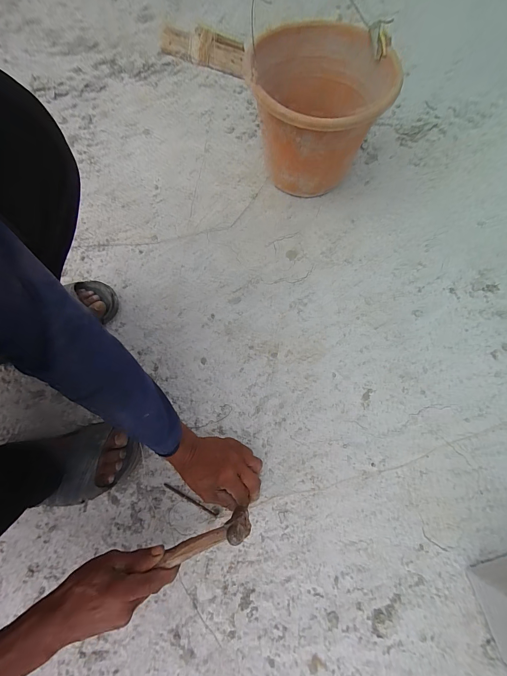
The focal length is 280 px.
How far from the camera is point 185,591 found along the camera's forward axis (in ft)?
1.315

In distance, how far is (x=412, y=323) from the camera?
52.5 cm

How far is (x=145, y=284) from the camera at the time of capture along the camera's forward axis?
22.86 inches

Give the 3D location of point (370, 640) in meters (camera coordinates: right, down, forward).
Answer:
(0.159, 0.410, 0.375)

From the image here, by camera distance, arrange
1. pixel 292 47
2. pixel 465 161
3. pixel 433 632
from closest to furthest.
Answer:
1. pixel 433 632
2. pixel 292 47
3. pixel 465 161

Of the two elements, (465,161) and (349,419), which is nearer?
(349,419)

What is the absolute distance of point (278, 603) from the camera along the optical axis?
1.294ft

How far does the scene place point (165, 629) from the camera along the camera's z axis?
388mm

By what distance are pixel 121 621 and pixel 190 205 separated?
0.714m

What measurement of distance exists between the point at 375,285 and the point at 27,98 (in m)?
0.551

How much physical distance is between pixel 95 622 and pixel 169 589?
0.127 meters

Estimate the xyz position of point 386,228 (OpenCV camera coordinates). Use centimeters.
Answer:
(29.1, -23.8, 60.3)

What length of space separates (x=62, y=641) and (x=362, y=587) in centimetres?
37.6

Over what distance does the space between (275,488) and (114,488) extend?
261mm

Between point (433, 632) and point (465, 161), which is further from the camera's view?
point (465, 161)

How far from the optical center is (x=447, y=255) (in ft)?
1.885

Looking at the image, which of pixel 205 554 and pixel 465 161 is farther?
pixel 465 161

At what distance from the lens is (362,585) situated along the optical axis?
1.302 feet

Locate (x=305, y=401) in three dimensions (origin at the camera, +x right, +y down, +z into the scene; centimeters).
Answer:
(9.0, 11.1, 48.1)

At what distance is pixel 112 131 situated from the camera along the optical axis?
749 mm

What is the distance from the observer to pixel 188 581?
0.404m

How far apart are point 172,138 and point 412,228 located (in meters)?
0.642

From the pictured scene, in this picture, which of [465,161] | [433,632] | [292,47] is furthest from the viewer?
[465,161]
